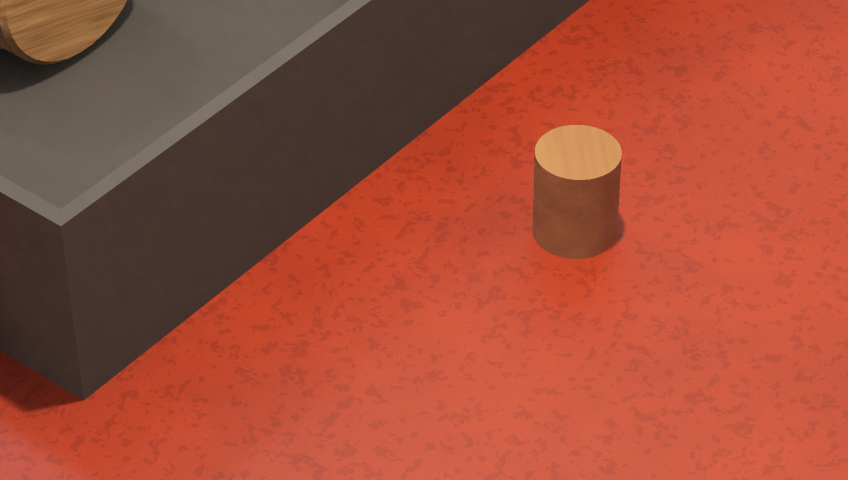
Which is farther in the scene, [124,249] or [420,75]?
[420,75]

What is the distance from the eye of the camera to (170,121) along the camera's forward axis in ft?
3.06

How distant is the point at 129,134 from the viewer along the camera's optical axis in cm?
92.8

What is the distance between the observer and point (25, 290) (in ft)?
2.68

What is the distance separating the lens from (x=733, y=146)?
0.93 metres

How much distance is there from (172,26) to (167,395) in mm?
197

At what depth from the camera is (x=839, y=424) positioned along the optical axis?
0.82 m

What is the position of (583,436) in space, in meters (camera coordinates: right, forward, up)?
(0.051, 0.817, -0.063)

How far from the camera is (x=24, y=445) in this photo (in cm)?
81.5

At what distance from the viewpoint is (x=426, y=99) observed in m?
0.93

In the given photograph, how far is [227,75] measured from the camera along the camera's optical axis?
0.95m

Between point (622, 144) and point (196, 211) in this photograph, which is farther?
point (622, 144)

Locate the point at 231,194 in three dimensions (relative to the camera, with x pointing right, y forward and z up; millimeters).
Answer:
(-64, 849, 15)

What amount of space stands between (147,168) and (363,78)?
10.9cm

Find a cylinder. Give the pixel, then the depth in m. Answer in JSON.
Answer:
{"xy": [576, 191], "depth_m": 0.860}

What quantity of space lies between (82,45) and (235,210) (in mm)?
135
